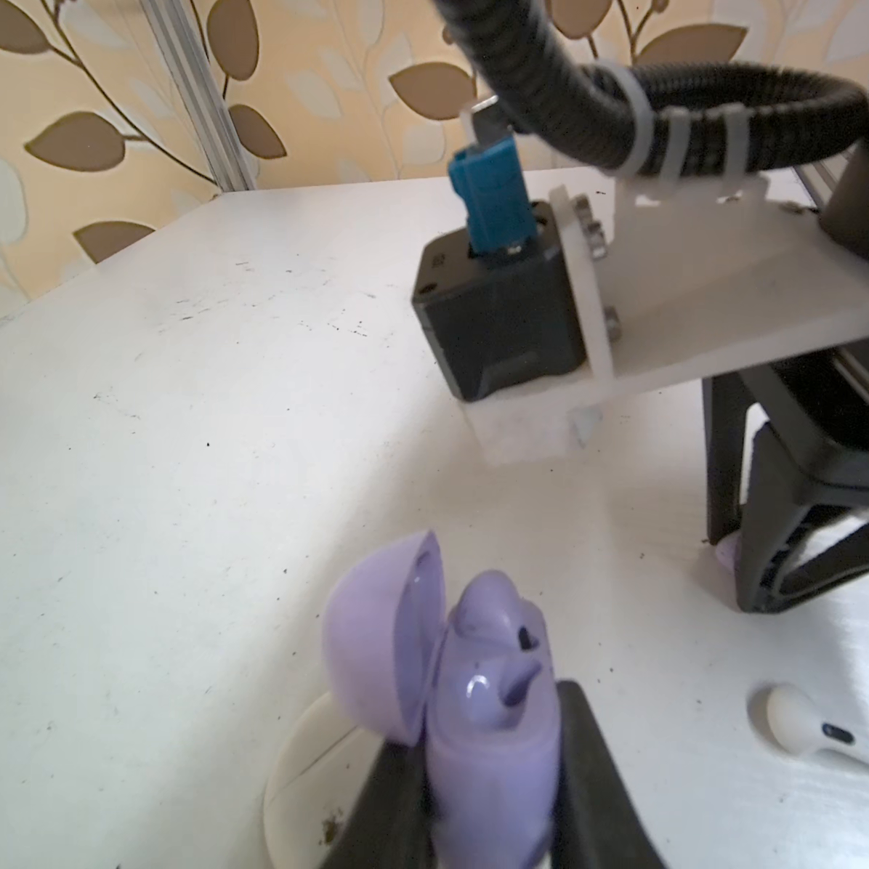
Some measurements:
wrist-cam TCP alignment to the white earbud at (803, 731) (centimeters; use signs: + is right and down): +8.3, +3.8
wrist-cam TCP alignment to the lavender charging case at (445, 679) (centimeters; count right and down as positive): -0.9, -1.1
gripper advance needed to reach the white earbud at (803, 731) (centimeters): 2.0
